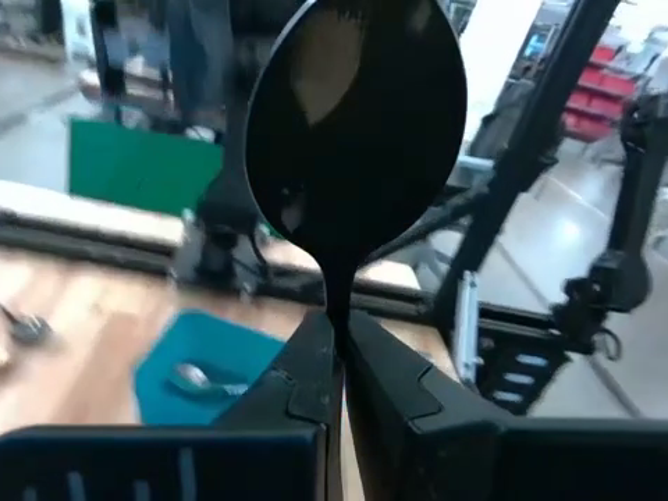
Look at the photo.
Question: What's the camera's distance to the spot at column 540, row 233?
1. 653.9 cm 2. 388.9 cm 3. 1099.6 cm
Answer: 2

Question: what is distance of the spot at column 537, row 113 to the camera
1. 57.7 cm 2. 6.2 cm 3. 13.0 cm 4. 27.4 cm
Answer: 1

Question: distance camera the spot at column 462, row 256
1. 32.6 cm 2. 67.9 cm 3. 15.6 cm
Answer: 2

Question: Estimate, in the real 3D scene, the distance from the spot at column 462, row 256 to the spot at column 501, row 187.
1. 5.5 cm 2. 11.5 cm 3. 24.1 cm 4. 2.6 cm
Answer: 2

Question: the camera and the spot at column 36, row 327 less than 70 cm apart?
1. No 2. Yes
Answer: 2

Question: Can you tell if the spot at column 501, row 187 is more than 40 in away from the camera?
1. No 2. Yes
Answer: 1

